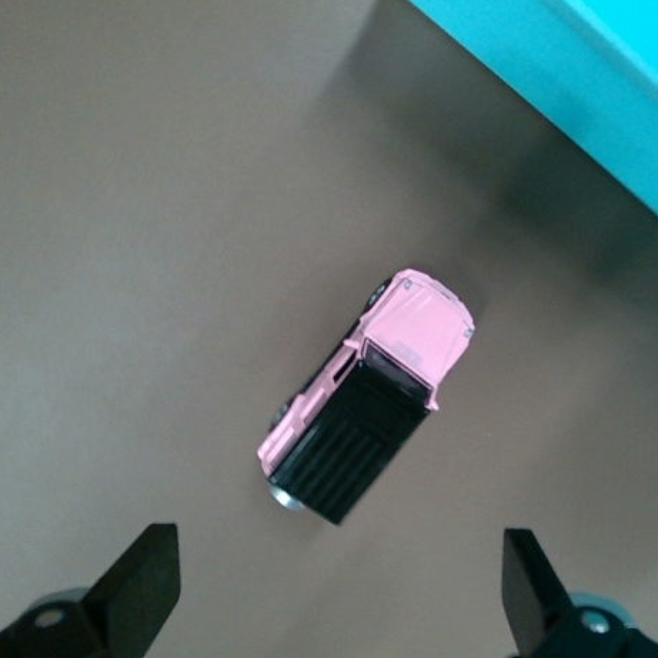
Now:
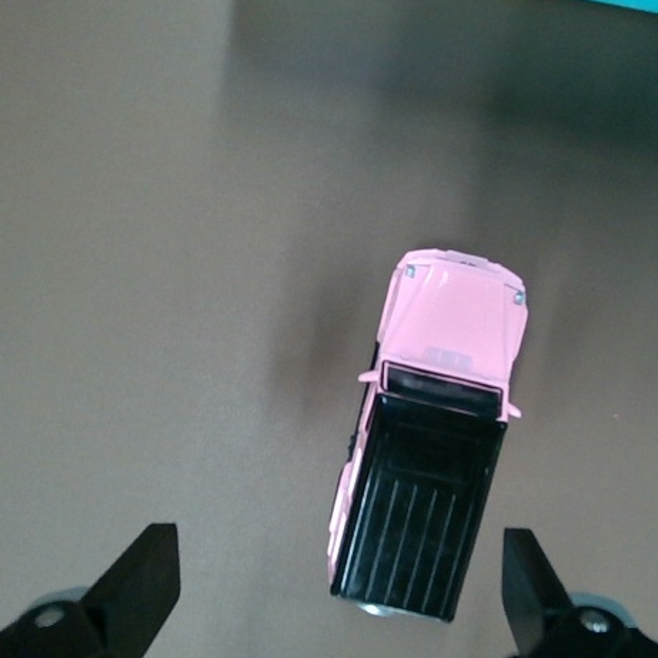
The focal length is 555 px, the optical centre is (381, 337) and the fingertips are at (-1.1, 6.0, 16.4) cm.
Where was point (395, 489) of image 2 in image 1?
[342, 425]
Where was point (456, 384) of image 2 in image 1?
[405, 372]
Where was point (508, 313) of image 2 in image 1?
[457, 340]
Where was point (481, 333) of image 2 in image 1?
[435, 346]
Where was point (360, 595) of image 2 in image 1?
[286, 487]
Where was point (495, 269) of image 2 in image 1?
[461, 307]
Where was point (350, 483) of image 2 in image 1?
[304, 409]
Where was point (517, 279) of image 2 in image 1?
[470, 319]
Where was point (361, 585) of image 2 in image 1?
[290, 481]
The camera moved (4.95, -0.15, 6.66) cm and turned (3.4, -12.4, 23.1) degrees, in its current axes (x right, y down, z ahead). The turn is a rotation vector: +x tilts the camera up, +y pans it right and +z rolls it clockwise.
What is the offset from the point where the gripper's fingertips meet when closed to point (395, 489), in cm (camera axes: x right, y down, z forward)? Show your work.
Match in image 1: (342, 425)
Lens distortion: small
Without the rotation = (342, 425) rotated by (-3.4, 12.4, -23.1) degrees = (505, 444)
Shift in x = 505 - 395 = 110 px
Pixels from centre = 505 - 381 = 124 px
Depth = (focal length · move right - pixels from centre · move ahead) / shift = (555 · 4.95 - 124 · 6.66) / 110 = (2747.25 - 825.84) / 110 = 1921.41 / 110 = 17.5 cm
Right of the camera = (x - centre x) · depth / focal length = (395 - 381) · 17.5 / 555 = 0.4 cm
Down from the camera = (y - centre y) · depth / focal length = (489 - 337) · 17.5 / 555 = 4.8 cm
From the fingertips = (right, down, depth) - fingertips = (0.4, 4.8, 17.5) - (-1.1, 6.0, 16.4) = (1.5, -1.2, 1.1) cm
Would closing now pinch that exact spot? maybe
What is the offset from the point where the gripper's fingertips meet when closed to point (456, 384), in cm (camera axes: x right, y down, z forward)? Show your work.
Match in image 1: (405, 372)
Lens distortion: small
Without the rotation = (405, 372) rotated by (-3.4, 12.4, -23.1) degrees = (545, 369)
Shift in x = 545 - 456 = 89 px
Pixels from centre = 545 - 381 = 164 px
Depth = (focal length · move right - pixels from centre · move ahead) / shift = (555 · 4.95 - 164 · 6.66) / 89 = (2747.25 - 1092.24) / 89 = 1655.01 / 89 = 18.6 cm
Right of the camera = (x - centre x) · depth / focal length = (456 - 381) · 18.6 / 555 = 2.5 cm
Down from the camera = (y - centre y) · depth / focal length = (384 - 337) · 18.6 / 555 = 1.6 cm
From the fingertips = (right, down, depth) - fingertips = (2.5, 1.6, 18.6) - (-1.1, 6.0, 16.4) = (3.6, -4.4, 2.2) cm
Would closing now pinch that exact spot? no
